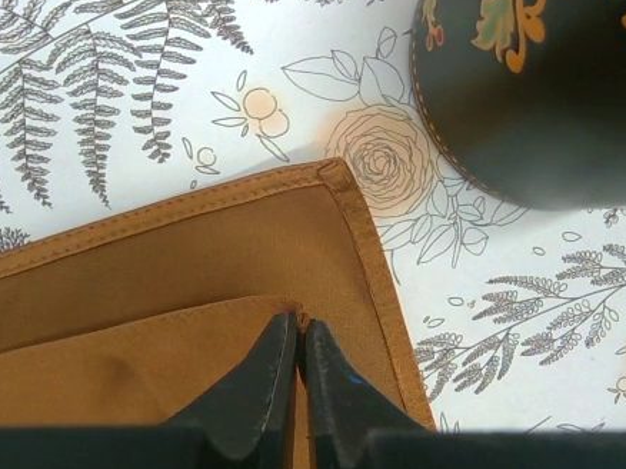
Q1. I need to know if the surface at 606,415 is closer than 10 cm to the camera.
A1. no

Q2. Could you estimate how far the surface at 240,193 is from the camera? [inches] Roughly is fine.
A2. Roughly 7 in from the viewpoint.

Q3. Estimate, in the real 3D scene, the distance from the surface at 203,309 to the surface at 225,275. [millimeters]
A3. It's about 13 mm.

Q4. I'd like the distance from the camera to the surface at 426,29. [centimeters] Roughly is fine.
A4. Close to 17 cm.

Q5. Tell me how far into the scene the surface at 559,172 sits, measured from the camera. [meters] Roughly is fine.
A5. The camera is 0.14 m from the surface at 559,172.

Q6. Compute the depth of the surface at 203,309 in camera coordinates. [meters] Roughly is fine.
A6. That's 0.17 m.

